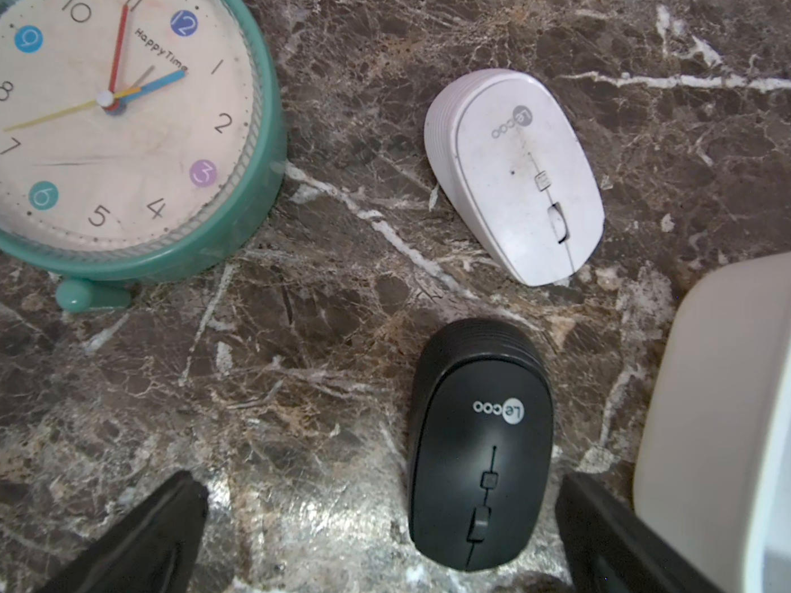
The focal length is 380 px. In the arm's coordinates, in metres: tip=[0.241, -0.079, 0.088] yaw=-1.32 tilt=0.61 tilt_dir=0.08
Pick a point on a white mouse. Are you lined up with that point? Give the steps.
White mouse: pixel (517, 176)
Spot straight below the gripper: (361, 419)
Error right in the picture ≈ 0.063 m
Error up in the picture ≈ 0.097 m
Picture right, in the arm's axes = (cos(yaw), sin(yaw)) = (cos(-1.32), sin(-1.32)) = (0.248, -0.969)
Picture up, in the arm's axes = (-sin(yaw), cos(yaw)) = (0.969, 0.248)
Move = error right × picture right + error up × picture up = 0.063 × (0.248, -0.969) + 0.097 × (0.969, 0.248) = (0.110, -0.037) m
Goal = tip + move = (0.241, -0.079) + (0.110, -0.037) = (0.351, -0.116) m
Distance to move = √(0.110² + (-0.037)²) = 0.116 m
Lined up (within 0.02 m)? 0.116 ≥ 0.02, so no
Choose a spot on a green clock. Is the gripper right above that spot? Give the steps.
Green clock: pixel (98, 111)
Spot straight below the gripper: (361, 419)
Error right in the picture ≈ -0.102 m
Error up in the picture ≈ 0.116 m
Picture right, in the arm's axes = (cos(yaw), sin(yaw)) = (cos(-1.32), sin(-1.32)) = (0.248, -0.969)
Picture up, in the arm's axes = (-sin(yaw), cos(yaw)) = (0.969, 0.248)
Move = error right × picture right + error up × picture up = -0.102 × (0.248, -0.969) + 0.116 × (0.969, 0.248) = (0.087, 0.128) m
Goal = tip + move = (0.241, -0.079) + (0.087, 0.128) = (0.328, 0.049) m
Distance to move = √(0.087² + 0.128²) = 0.155 m
Lined up (within 0.02 m)? 0.155 ≥ 0.02, so no
